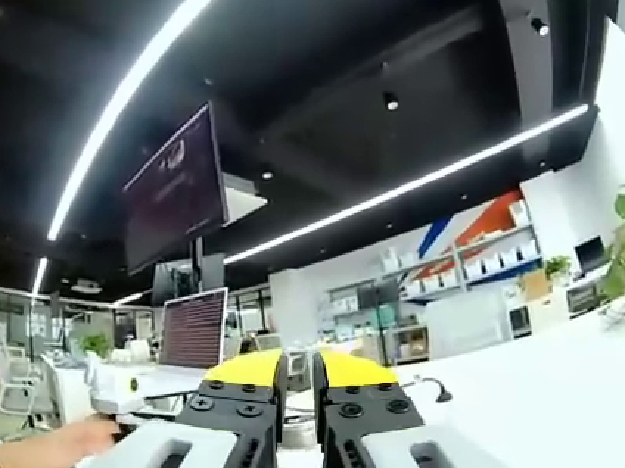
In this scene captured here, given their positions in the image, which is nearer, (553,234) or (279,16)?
(279,16)

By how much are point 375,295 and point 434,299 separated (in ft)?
5.608

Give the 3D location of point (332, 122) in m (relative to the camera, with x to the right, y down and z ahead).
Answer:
(0.224, -1.226, 3.278)

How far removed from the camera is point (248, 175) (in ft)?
12.872

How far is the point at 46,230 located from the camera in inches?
160.22

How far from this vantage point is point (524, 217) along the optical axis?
453.9 centimetres

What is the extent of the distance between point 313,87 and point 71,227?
4.544 m

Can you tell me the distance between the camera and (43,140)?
2.448 m

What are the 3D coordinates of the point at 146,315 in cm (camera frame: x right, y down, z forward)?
(-328.2, 167.7, 542.9)

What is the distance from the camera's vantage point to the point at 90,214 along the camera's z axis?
3.948 m

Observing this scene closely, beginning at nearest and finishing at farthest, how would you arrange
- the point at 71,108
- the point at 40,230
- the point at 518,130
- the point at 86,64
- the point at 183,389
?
the point at 183,389, the point at 86,64, the point at 71,108, the point at 518,130, the point at 40,230

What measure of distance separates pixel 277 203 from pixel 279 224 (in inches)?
27.16

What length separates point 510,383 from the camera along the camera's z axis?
0.521 meters

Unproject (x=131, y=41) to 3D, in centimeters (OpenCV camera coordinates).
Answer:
(-148.7, -156.7, 187.7)

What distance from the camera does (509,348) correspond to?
890 millimetres

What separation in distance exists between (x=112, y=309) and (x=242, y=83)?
17.636 feet

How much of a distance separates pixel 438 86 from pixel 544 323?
8.620 ft

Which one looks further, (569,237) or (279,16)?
(569,237)

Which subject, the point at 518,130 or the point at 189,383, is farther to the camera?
the point at 518,130

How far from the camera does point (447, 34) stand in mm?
2260

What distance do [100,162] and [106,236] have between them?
6.534 ft

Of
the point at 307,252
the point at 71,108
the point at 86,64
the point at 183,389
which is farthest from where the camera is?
the point at 307,252

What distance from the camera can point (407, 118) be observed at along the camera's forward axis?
3.348m
